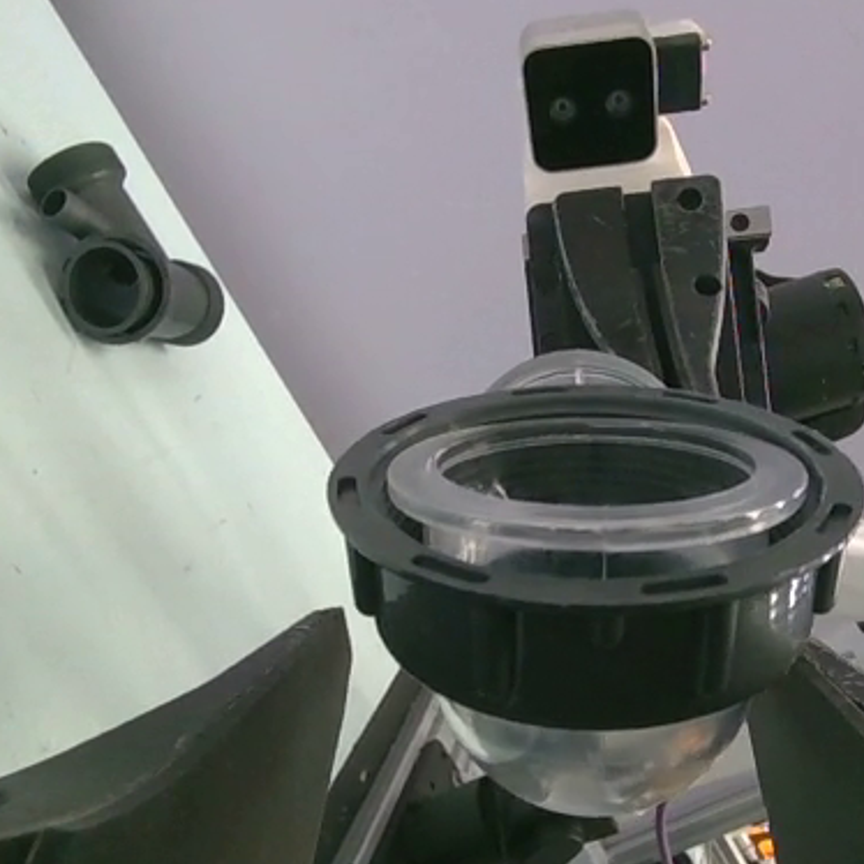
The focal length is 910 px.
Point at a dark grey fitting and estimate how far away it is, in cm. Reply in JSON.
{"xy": [123, 294], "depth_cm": 55.7}
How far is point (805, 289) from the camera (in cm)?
34.3
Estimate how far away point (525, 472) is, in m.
0.140
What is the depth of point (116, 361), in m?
0.574
